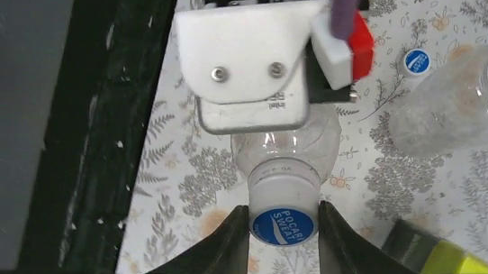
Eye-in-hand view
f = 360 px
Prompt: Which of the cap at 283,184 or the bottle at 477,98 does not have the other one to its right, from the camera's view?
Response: the bottle

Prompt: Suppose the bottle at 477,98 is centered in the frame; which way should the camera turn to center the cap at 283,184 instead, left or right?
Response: left

